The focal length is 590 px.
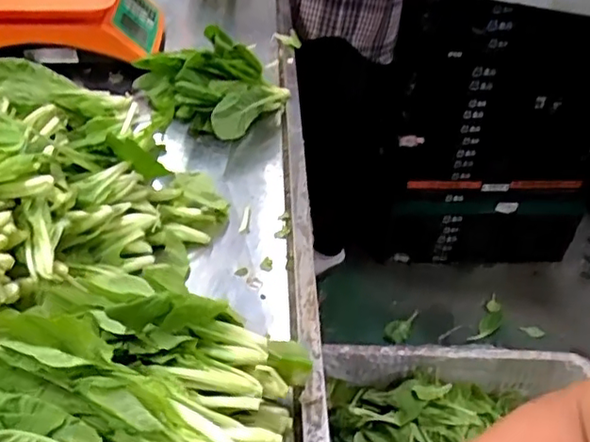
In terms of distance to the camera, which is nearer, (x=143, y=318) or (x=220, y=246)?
(x=143, y=318)

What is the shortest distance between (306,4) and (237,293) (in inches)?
30.97

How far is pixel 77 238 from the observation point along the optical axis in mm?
575

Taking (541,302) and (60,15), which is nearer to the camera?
(60,15)

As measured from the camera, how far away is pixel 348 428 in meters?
1.07

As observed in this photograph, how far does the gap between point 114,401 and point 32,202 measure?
0.26 meters

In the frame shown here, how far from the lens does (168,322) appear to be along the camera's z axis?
1.446 feet

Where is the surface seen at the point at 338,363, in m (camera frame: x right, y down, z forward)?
(0.085, 0.276, 1.152)

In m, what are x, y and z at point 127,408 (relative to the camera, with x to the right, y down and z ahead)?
(-0.099, 0.111, 0.353)

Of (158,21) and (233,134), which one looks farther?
(158,21)

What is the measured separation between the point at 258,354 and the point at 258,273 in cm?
17.5

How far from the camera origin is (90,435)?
13.67 inches

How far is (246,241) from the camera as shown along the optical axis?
0.65 meters

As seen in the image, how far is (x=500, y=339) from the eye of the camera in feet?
4.97

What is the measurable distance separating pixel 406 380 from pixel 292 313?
2.267ft

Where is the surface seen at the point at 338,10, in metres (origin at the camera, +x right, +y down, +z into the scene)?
(0.086, -0.413, 1.155)

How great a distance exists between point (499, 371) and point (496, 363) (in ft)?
0.06

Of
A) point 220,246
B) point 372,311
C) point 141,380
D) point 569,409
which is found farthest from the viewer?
point 372,311

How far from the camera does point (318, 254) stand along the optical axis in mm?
1651

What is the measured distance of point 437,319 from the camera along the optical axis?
1.58 metres

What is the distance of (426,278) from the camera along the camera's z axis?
65.82 inches

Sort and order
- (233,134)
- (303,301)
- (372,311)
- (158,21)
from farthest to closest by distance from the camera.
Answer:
(372,311), (158,21), (233,134), (303,301)

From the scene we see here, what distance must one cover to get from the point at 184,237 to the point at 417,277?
3.763 ft
